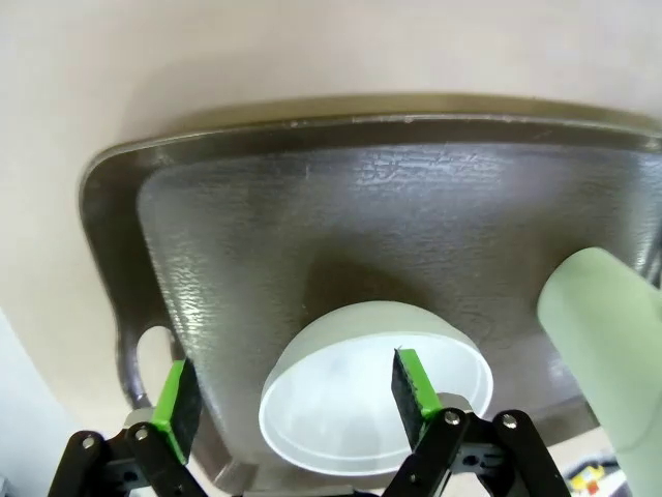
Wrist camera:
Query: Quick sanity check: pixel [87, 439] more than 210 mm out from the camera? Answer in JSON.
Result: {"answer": false}
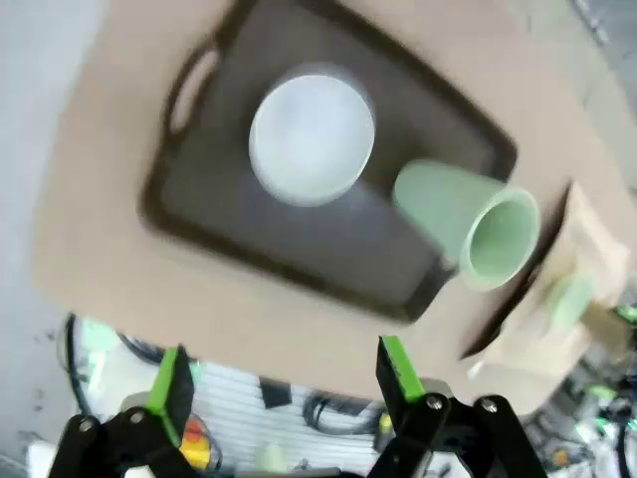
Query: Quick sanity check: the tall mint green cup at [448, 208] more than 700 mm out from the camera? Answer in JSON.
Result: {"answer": false}
